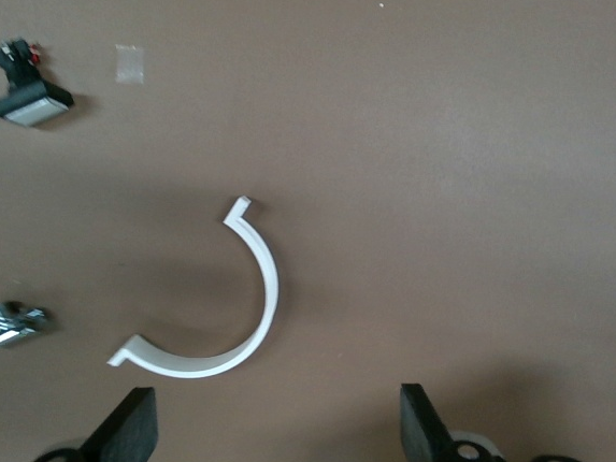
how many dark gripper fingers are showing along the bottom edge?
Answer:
There are two dark gripper fingers along the bottom edge.
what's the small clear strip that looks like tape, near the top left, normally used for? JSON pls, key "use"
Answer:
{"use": "sticking things together or holding them in place"}
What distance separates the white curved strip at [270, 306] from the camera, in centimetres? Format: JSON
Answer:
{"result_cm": 35.8}
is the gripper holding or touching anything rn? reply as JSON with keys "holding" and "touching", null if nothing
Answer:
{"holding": null, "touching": null}
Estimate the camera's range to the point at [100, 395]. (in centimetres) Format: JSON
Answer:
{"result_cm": 39.6}
